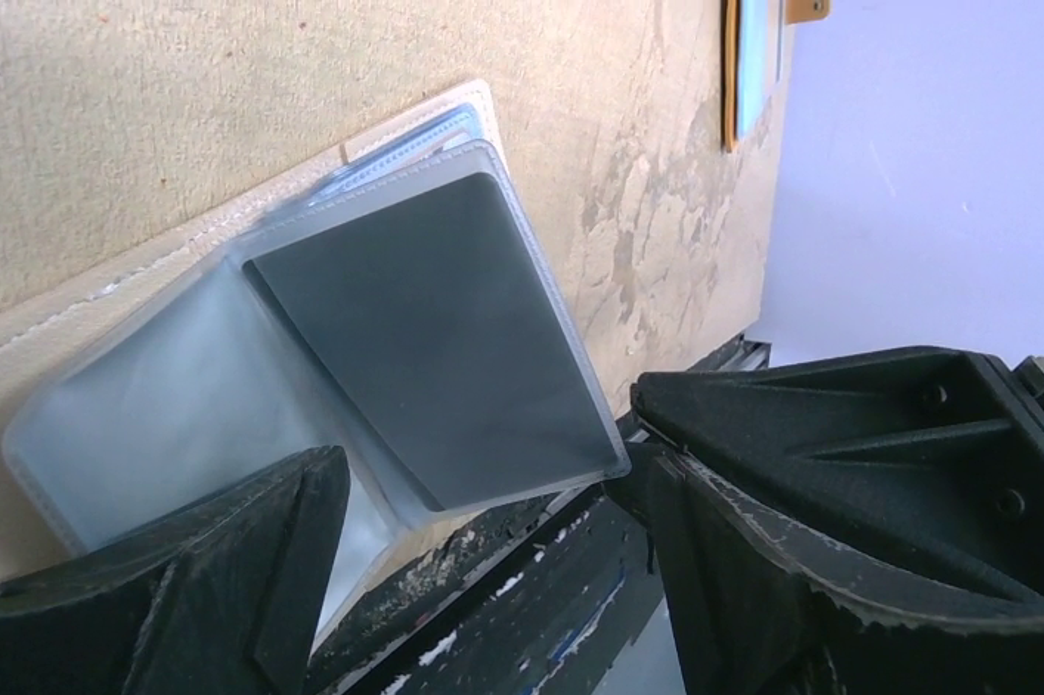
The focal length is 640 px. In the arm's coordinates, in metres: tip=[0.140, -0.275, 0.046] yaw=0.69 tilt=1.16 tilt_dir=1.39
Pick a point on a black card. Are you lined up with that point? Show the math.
Black card: pixel (427, 340)
Spot straight below the gripper: (460, 455)
Gap right in the picture ≈ -0.014 m
Gap up in the picture ≈ 0.031 m
Picture right, in the arm's axes = (cos(yaw), sin(yaw)) = (cos(0.69), sin(0.69)) = (0.771, 0.637)
Picture up, in the arm's axes = (-sin(yaw), cos(yaw)) = (-0.637, 0.771)
Move = gap right × picture right + gap up × picture up = -0.014 × (0.771, 0.637) + 0.031 × (-0.637, 0.771) = (-0.031, 0.015) m
Target = tip + move = (0.140, -0.275) + (-0.031, 0.015) = (0.109, -0.260) m
Distance to move = √((-0.031)² + 0.015²) = 0.034 m
Lined up (within 0.02 m)? 0.034 ≥ 0.02, so no
